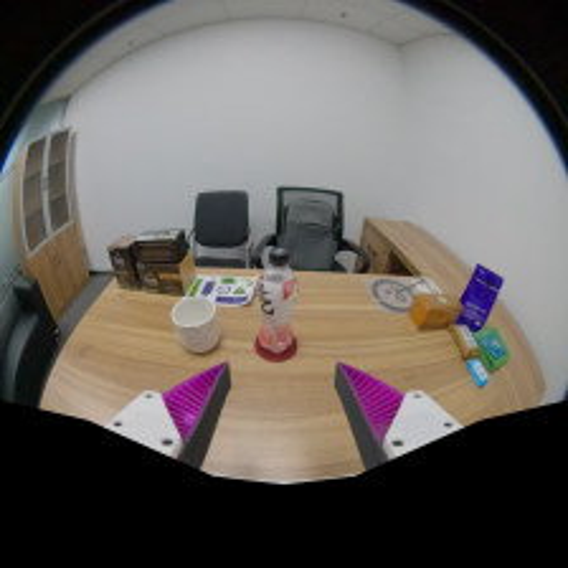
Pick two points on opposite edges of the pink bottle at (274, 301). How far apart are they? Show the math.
Physical size: about 5.4 cm
Edges: (262, 301), (295, 301)
Size in pixels = 295 - 262 = 33 px
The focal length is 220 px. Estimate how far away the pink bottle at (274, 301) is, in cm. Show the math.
Depth = focal length * physical size / size in pixels = 220 * 5.4 / 33 = 36.0 cm
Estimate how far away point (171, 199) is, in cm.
155.7
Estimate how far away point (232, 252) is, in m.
1.825
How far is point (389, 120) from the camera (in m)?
1.254
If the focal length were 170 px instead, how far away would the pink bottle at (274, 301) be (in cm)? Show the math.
Depth = focal length * physical size / size in pixels = 170 * 5.4 / 33 = 27.8 cm
